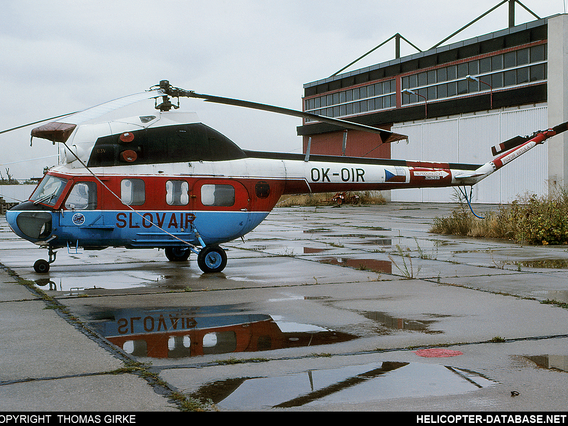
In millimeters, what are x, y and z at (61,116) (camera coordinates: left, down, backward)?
(3377, -1468, -9131)

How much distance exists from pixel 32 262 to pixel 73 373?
29.6 feet

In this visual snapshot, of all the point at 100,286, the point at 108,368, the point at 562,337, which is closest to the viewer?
the point at 108,368

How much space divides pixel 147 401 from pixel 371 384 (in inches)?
65.7

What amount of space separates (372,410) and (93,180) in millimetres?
8167

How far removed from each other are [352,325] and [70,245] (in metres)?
6.22

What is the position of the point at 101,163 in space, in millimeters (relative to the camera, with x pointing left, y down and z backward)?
(3305, -890, -10881)

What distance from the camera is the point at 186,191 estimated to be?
11.4 metres

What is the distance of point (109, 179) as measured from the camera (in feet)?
35.8

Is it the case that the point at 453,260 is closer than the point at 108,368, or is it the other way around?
the point at 108,368

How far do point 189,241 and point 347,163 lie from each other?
13.4 feet

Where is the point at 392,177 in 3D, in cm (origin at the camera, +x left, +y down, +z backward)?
(-252, -82, -1400)

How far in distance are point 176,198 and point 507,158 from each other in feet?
30.5

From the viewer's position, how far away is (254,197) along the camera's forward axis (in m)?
12.1

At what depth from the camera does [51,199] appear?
10.8 metres

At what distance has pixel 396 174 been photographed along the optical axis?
14.1m

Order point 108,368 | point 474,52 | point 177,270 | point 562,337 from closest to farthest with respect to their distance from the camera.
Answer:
point 108,368 → point 562,337 → point 177,270 → point 474,52

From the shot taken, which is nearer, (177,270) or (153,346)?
(153,346)

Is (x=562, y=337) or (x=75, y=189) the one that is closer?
(x=562, y=337)

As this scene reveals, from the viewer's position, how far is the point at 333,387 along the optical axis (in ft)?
14.9

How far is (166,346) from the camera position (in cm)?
585

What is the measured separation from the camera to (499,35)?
39.5 m

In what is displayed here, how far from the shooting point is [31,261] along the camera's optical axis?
1320cm
